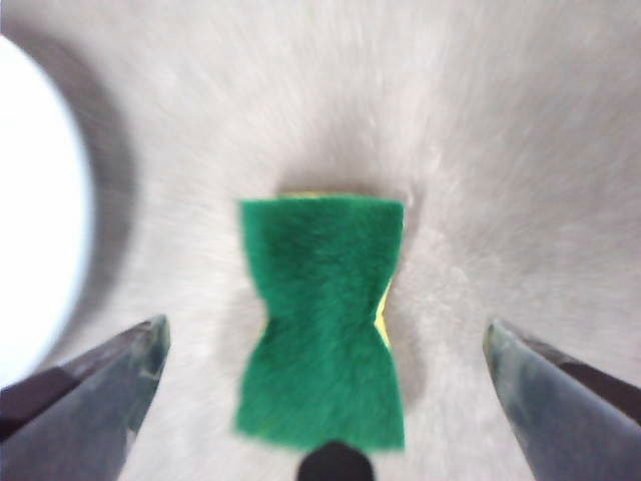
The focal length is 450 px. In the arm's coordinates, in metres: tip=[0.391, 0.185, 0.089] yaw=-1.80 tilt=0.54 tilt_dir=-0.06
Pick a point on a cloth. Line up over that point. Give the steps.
Cloth: pixel (322, 322)
Going straight down, the gripper lands at: (337, 324)
Error right in the image ≈ -0.006 m
Error up in the image ≈ 0.001 m
Image right, in the arm's axes = (cos(yaw), sin(yaw)) = (cos(-1.80), sin(-1.80)) = (-0.227, -0.974)
Image up, in the arm's axes = (-sin(yaw), cos(yaw)) = (0.974, -0.227)
Move = error right * image right + error up * image up = -0.006 * (-0.227, -0.974) + 0.001 * (0.974, -0.227) = (0.002, 0.006) m
Target = tip + move = (0.391, 0.185) + (0.002, 0.006) = (0.393, 0.191) m
Length of the move = sqrt(0.002^2 + 0.006^2) = 0.006 m
Lined up before moving (within 0.02 m)? 0.006 < 0.02, so yes
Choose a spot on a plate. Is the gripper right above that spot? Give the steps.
Plate: pixel (34, 209)
Going straight down, the gripper lands at: (337, 324)
Error right in the image ≈ -0.150 m
Error up in the image ≈ 0.051 m
Image right, in the arm's axes = (cos(yaw), sin(yaw)) = (cos(-1.80), sin(-1.80)) = (-0.227, -0.974)
Image up, in the arm's axes = (-sin(yaw), cos(yaw)) = (0.974, -0.227)
Move = error right * image right + error up * image up = -0.150 * (-0.227, -0.974) + 0.051 * (0.974, -0.227) = (0.084, 0.135) m
Target = tip + move = (0.391, 0.185) + (0.084, 0.135) = (0.475, 0.320) m
Length of the move = sqrt(0.084^2 + 0.135^2) = 0.159 m
Lined up (within 0.02 m)? 0.159 >= 0.02, so no
